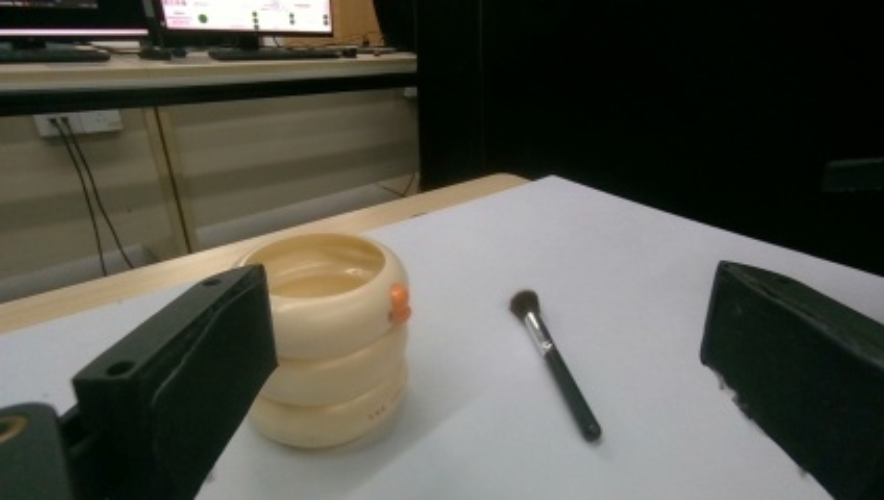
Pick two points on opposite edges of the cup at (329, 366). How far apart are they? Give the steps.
True span ≈ 12.7 cm
Endpoints: (323, 235), (334, 445)
Apparent span = √((334 - 323)² + (445 - 235)²) = 210 px
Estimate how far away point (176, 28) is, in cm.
149.3
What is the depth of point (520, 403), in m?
0.298
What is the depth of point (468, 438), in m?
0.271
